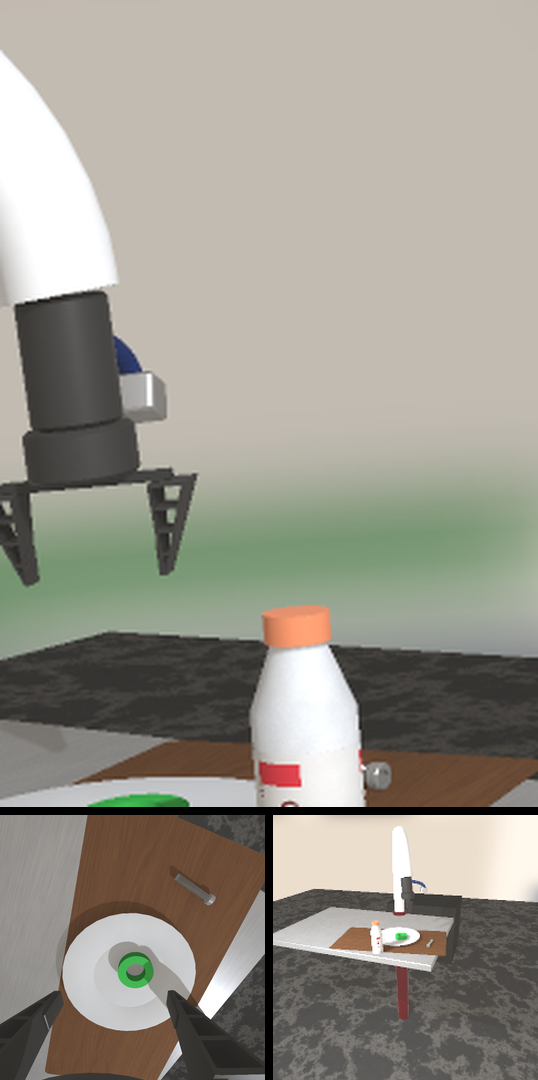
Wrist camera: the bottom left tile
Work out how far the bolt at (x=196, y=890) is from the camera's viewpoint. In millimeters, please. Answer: about 199 millimeters
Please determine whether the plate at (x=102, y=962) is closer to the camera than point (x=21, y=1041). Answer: no
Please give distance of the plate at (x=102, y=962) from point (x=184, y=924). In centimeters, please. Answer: about 15.2 centimeters
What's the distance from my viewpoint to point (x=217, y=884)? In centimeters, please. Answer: about 21.0 centimeters
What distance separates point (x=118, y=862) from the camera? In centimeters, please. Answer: about 19.4 centimeters
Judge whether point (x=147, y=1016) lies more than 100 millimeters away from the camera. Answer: yes
